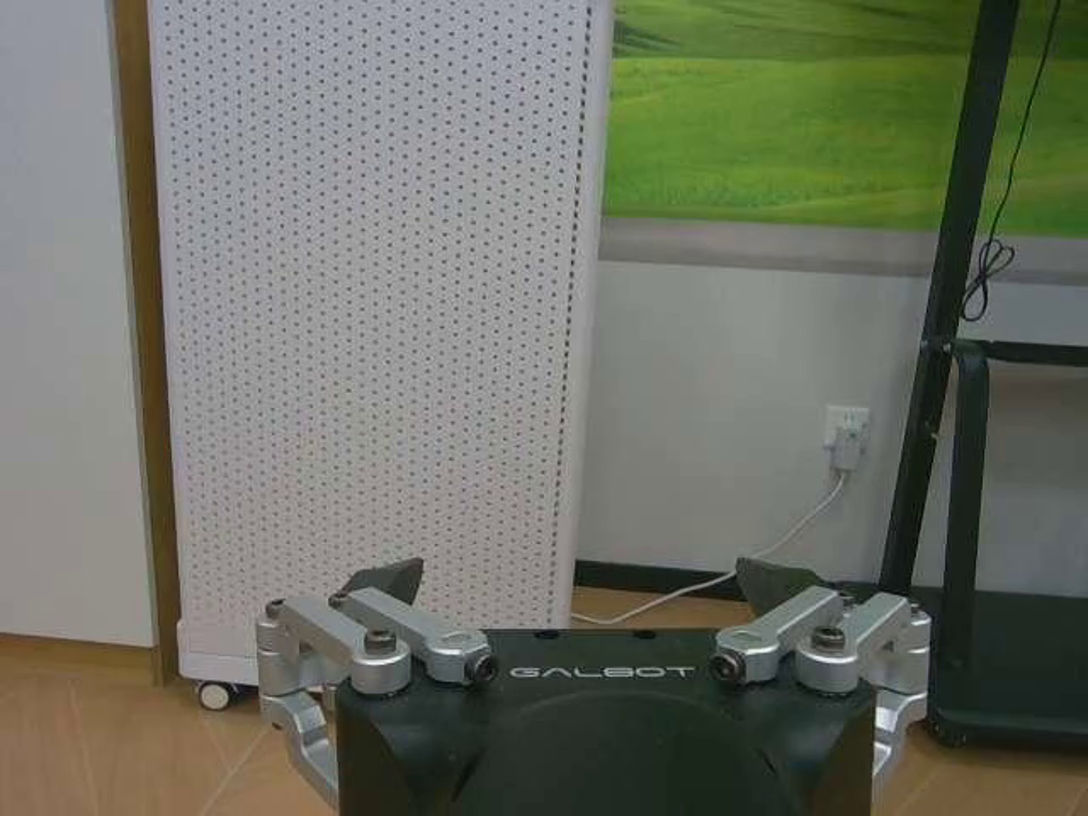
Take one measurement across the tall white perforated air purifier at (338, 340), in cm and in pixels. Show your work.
Actual span ≈ 54.4 cm
Opposite edges: (167, 340), (589, 340)
Span in pixels = 589 - 167 = 422 px
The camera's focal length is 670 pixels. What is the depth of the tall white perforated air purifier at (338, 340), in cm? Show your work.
Depth = focal length × actual span / span in pixels = 670 × 54.4 / 422 = 86.4 cm
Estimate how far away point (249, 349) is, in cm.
85.5
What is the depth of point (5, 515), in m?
0.97
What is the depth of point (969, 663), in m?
1.06
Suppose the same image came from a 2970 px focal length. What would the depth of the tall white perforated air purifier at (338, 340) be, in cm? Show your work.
Depth = focal length × actual span / span in pixels = 2970 × 54.4 / 422 = 382.9 cm
